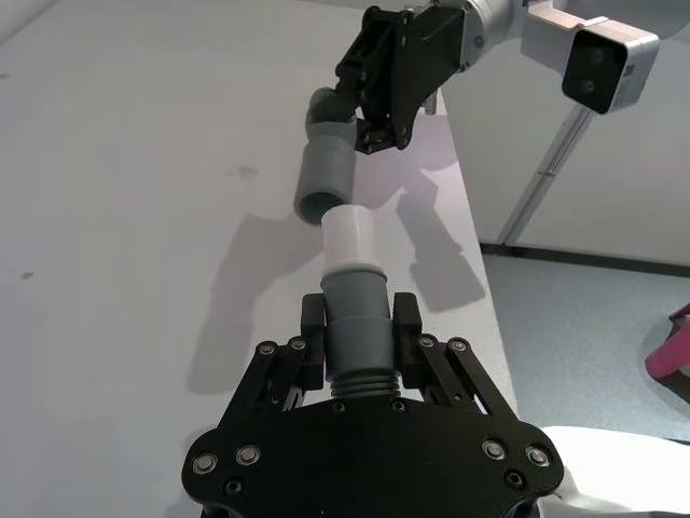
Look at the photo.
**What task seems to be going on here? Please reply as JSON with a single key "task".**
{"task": "fitting two grey tubular parts together with two robot grippers"}

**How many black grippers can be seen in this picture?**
There are two black grippers.

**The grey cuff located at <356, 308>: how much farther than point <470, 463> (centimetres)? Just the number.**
6

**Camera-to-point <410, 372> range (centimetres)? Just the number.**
15

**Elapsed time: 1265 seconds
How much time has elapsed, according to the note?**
1265 seconds

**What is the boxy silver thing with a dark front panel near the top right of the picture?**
Probably a camera or sensor

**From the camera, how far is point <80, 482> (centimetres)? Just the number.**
20

